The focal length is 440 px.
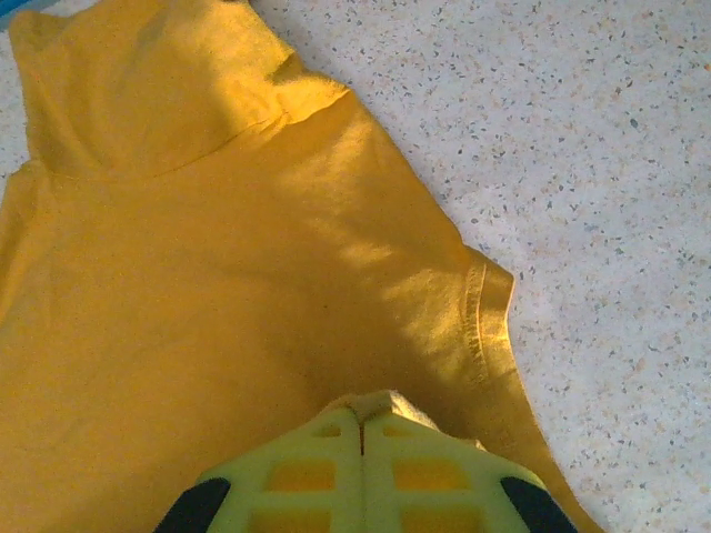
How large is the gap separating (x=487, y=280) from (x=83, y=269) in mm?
243

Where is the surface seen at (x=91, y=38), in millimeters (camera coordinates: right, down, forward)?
(-166, -146, 269)

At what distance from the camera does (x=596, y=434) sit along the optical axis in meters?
0.228

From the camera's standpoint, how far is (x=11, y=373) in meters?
0.268

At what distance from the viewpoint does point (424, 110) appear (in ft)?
0.815

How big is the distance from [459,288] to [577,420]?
3.68 inches

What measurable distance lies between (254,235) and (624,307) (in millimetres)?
208

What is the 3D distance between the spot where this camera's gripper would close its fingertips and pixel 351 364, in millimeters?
152

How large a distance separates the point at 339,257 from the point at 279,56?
12.2 cm

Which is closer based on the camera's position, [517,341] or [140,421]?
[517,341]

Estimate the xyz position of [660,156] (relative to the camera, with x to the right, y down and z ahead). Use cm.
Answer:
(16.2, -6.1, 22.9)

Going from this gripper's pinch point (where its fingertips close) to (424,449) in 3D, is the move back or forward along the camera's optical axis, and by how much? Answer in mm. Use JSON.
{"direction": "back", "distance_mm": 20}

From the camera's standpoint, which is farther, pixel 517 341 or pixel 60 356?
pixel 60 356

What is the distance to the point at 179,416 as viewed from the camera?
25.4 cm

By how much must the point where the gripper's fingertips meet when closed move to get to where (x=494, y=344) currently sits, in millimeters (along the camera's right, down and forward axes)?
(73, 5, 142)

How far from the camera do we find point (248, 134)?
0.853 ft

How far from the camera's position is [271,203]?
256 millimetres

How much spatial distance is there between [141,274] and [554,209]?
243mm

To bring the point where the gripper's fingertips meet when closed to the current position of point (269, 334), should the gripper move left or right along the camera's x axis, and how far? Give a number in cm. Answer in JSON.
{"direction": "left", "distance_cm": 5.2}

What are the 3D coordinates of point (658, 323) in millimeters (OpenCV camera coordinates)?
(158, 28, 226)

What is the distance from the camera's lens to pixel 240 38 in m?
0.245

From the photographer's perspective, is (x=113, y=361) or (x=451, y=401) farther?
(x=113, y=361)

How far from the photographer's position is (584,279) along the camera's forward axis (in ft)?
0.762

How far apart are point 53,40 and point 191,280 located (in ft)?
0.578

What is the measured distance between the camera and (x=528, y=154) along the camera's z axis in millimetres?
239
